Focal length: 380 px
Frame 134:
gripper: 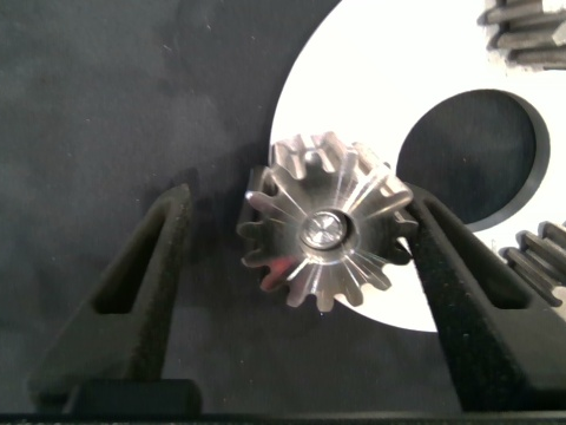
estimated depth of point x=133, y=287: 89 millimetres
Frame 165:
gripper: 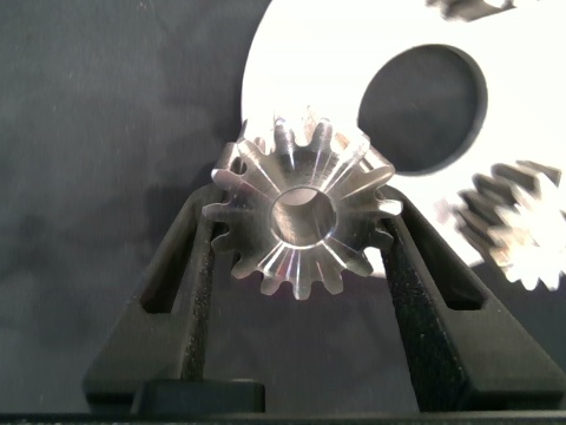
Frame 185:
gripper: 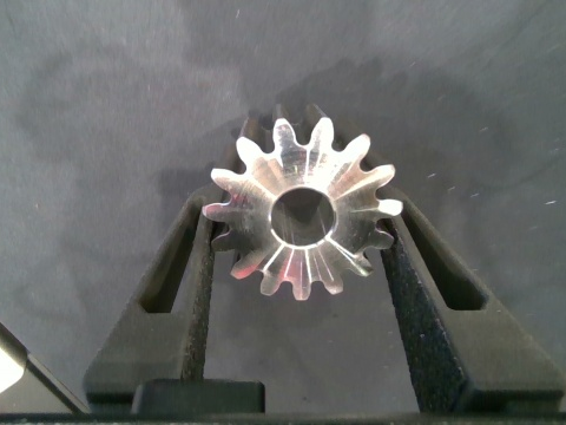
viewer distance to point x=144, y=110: 135 millimetres
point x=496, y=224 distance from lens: 149 millimetres
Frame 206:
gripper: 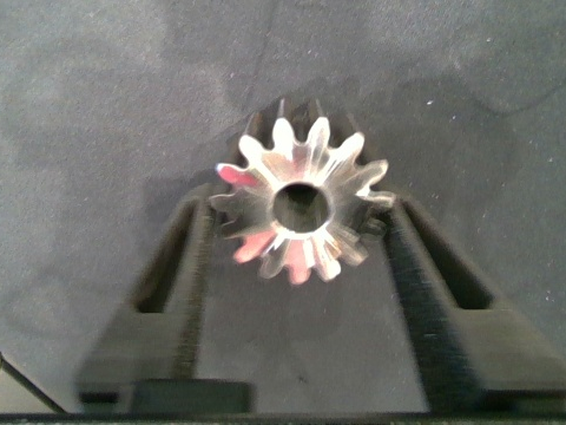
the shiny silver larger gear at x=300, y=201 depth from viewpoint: 105 millimetres
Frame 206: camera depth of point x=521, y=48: 113 millimetres
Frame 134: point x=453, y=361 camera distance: 91 millimetres
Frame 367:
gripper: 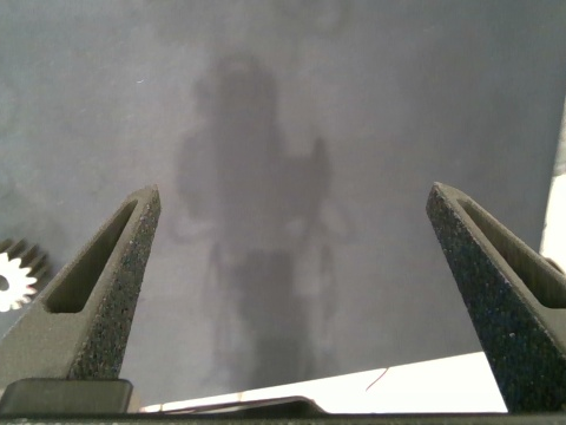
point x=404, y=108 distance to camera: 313 millimetres
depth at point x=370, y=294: 367 millimetres
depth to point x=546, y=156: 347 millimetres
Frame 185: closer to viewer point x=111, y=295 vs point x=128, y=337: point x=128, y=337
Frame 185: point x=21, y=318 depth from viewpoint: 182 millimetres
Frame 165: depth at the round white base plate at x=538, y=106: 150 millimetres
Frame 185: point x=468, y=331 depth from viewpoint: 73 millimetres
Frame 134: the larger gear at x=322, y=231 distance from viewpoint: 107 millimetres
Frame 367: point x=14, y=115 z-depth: 267 millimetres
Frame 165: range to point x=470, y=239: 162 millimetres
